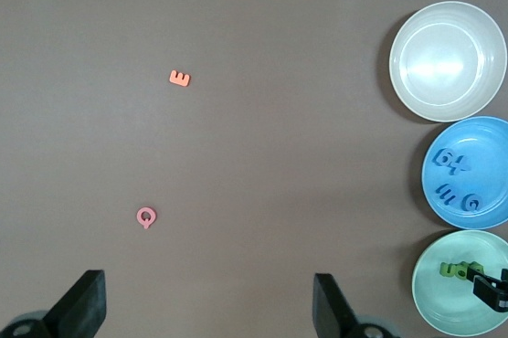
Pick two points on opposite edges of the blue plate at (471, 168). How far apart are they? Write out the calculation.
True size ≈ 19.6 cm
Opposite edges: (471, 118), (471, 228)
Size in pixels = 228 − 118 = 110 px
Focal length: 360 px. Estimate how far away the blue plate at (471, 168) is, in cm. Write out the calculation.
Depth = focal length × true size / size in pixels = 360 × 19.6 / 110 = 64.1 cm
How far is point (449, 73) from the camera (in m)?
0.609
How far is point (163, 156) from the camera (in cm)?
62.8
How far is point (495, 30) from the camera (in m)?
0.586
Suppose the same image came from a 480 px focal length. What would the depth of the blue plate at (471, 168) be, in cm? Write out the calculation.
Depth = focal length × true size / size in pixels = 480 × 19.6 / 110 = 85.5 cm
